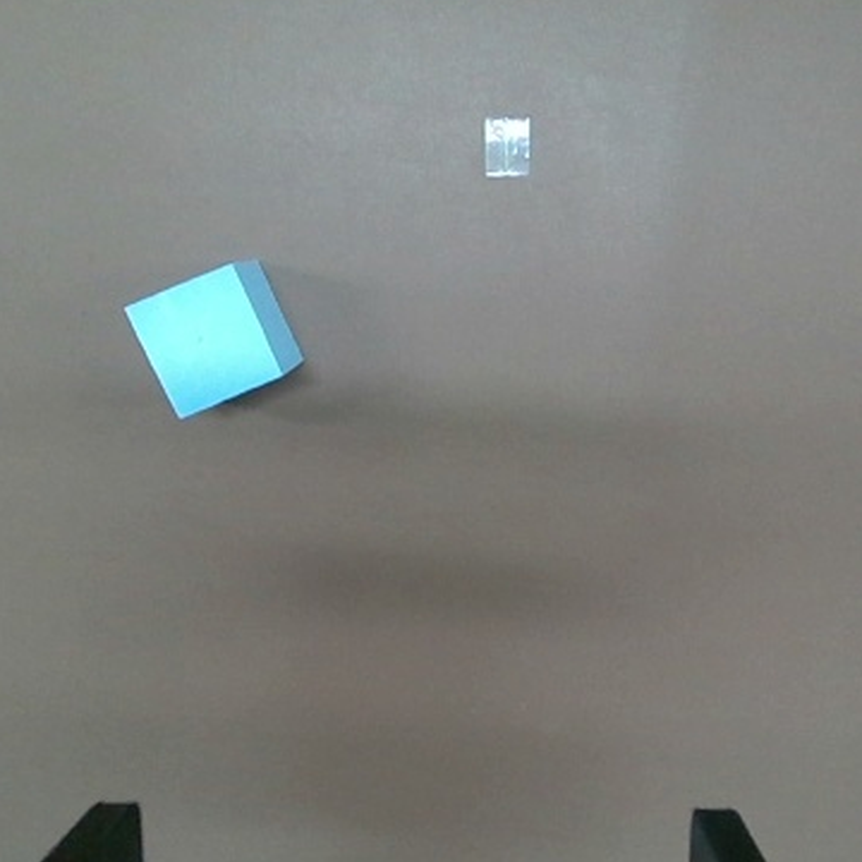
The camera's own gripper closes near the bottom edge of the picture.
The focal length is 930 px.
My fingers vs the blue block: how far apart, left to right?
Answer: left 4.9 inches
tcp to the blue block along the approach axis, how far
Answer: approx. 12.3 inches
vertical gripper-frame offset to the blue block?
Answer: up 4.0 inches
